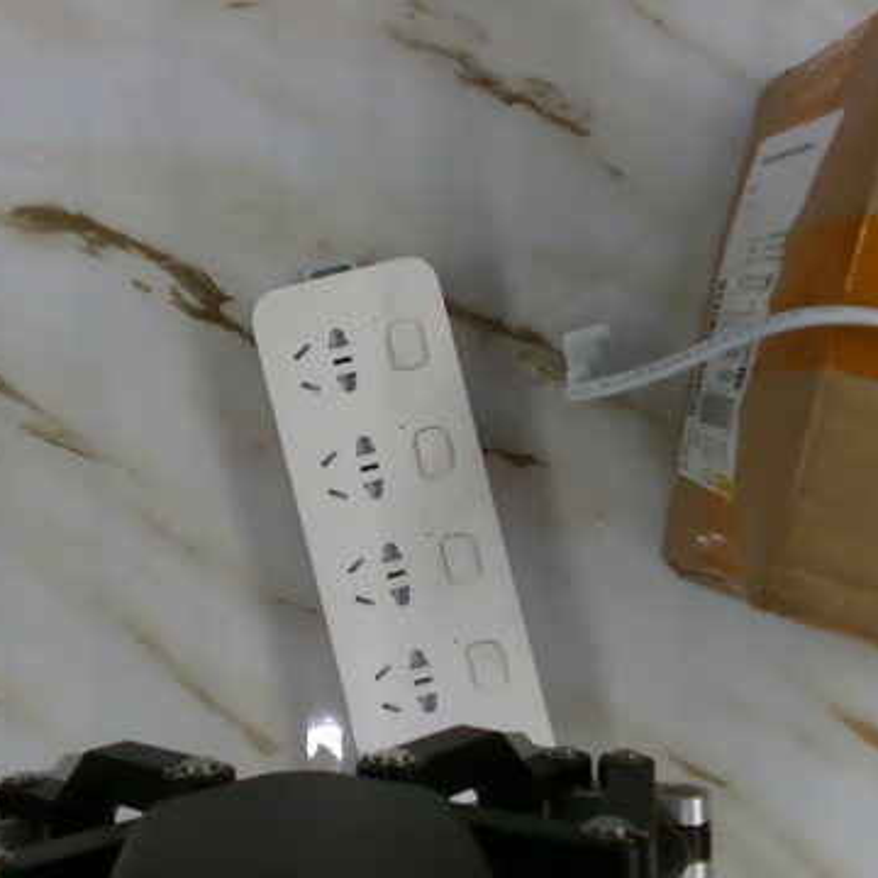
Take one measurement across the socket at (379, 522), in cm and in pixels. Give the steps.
Real size ≈ 7.3 cm
Opposite edges: (308, 541), (490, 495)
Apparent size = √((490 - 308)² + (541 - 495)²) = 188 px
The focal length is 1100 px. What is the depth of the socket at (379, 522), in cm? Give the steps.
Depth = focal length × real size / apparent size = 1100 × 7.3 / 188 = 42.7 cm
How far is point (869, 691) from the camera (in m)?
0.46
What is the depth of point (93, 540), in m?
0.45
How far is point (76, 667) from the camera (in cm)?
45.4
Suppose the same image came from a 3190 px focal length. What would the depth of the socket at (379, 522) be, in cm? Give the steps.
Depth = focal length × real size / apparent size = 3190 × 7.3 / 188 = 123.9 cm
